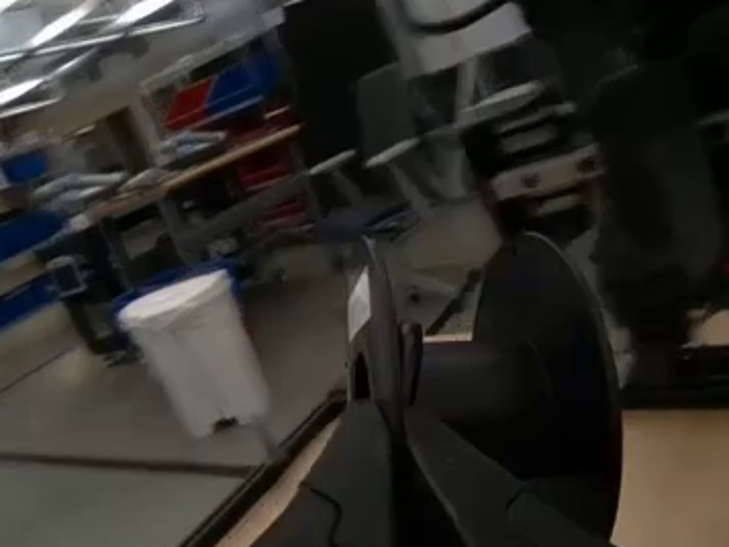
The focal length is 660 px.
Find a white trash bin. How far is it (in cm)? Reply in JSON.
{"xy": [182, 323], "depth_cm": 258.7}
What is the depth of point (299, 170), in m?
3.91
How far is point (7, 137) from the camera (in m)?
5.48
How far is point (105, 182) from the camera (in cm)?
383.5
